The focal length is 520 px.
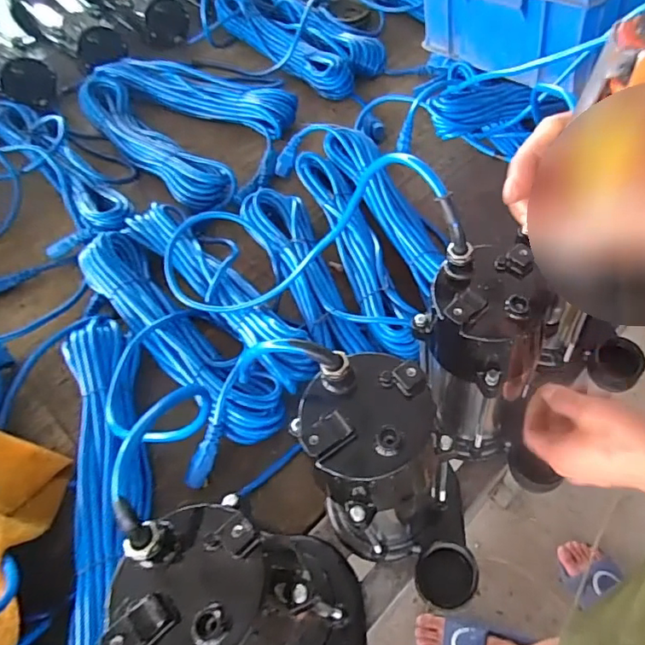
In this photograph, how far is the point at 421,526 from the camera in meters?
0.47

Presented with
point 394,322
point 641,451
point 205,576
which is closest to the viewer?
point 205,576

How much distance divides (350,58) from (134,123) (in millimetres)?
368

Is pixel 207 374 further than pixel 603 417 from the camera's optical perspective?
Yes

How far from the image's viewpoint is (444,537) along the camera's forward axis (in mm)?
463

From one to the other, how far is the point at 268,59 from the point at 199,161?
1.040 ft

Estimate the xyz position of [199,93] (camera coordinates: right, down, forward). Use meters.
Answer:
(-0.193, -0.378, 0.896)

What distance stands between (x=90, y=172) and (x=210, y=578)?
680mm

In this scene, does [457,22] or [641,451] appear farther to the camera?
[457,22]

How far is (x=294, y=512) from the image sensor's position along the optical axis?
533mm

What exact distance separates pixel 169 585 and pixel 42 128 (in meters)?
0.80

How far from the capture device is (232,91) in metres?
0.87

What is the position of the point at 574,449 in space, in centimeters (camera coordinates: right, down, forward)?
(20.1, 10.1, 38.4)

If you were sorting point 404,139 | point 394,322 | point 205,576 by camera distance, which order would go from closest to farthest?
point 205,576
point 394,322
point 404,139

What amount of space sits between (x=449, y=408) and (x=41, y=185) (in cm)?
70.5

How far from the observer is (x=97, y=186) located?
797 mm

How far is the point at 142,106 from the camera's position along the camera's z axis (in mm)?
971

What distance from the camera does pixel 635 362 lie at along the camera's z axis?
0.50 m

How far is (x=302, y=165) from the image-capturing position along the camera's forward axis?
2.408 ft

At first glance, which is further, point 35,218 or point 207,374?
point 35,218

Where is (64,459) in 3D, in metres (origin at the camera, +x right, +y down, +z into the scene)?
(-0.256, 0.140, 0.593)

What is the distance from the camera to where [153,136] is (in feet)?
2.77

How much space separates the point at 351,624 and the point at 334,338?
0.27 metres
